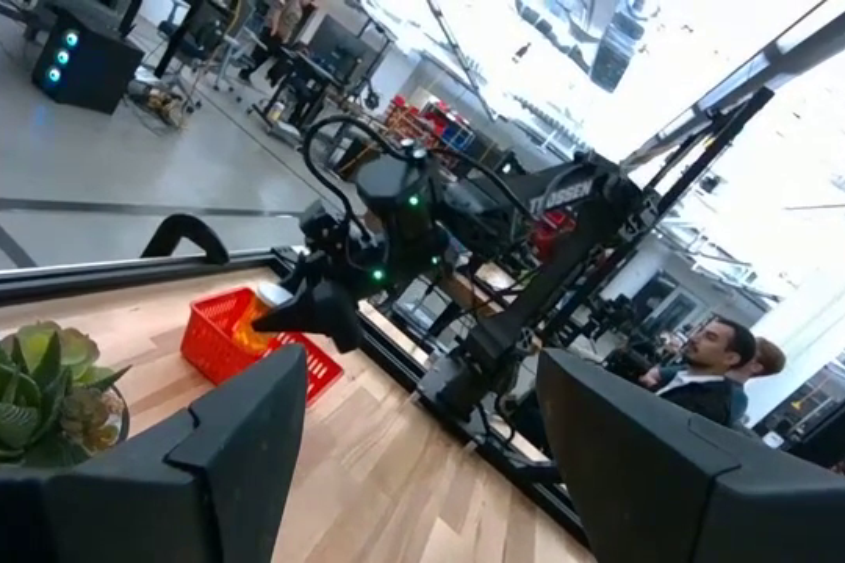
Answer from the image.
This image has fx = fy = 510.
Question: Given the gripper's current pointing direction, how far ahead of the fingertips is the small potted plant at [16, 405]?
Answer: roughly 108 millimetres

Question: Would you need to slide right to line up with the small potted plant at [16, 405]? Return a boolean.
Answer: false

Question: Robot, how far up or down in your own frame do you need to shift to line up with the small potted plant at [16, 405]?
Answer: down 80 millimetres

